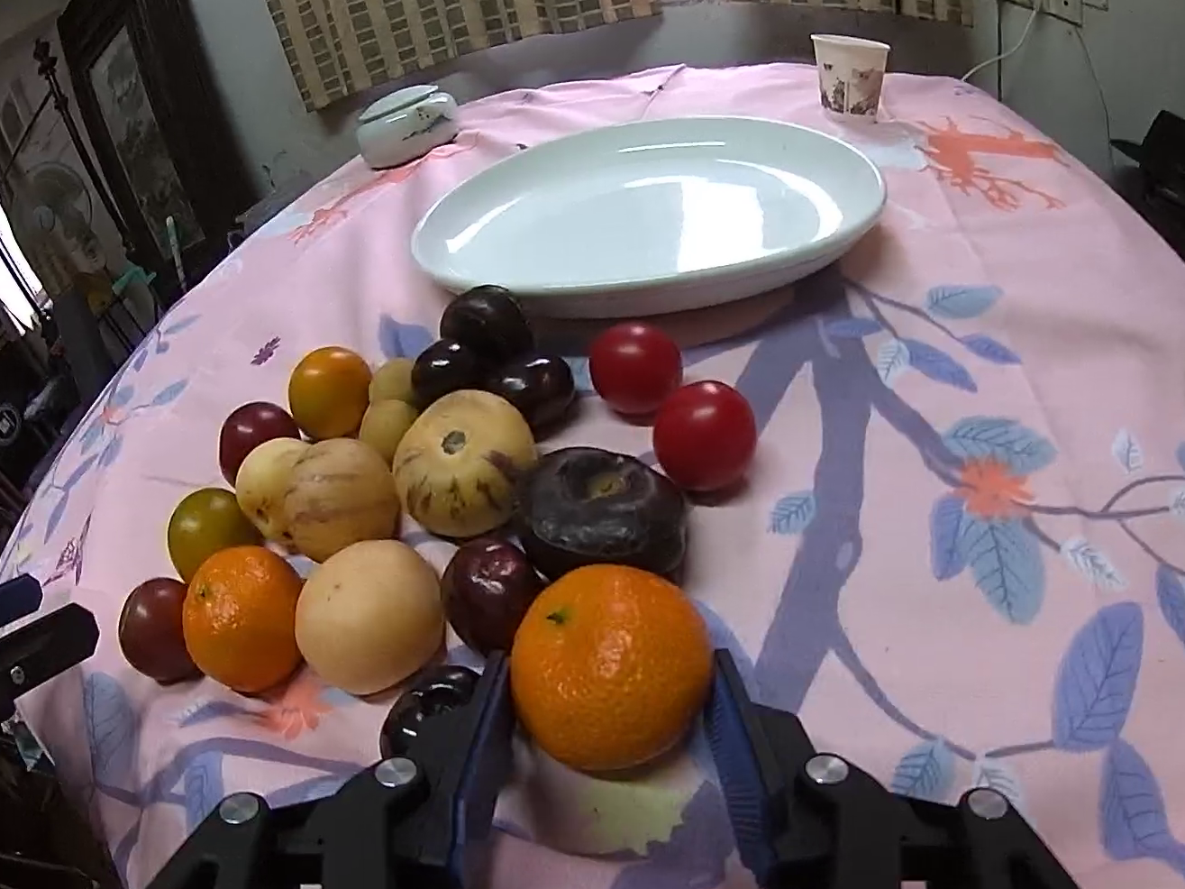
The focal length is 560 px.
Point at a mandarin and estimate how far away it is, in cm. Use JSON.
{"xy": [613, 651], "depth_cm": 10.0}
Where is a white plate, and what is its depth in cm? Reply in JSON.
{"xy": [693, 211], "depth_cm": 27.2}
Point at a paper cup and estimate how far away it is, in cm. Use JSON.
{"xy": [853, 89], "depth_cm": 34.0}
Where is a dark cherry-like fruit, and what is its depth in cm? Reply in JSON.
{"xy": [442, 687], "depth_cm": 12.0}
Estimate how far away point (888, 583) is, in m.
0.14
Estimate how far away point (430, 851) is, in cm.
6.2
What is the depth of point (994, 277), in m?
0.20
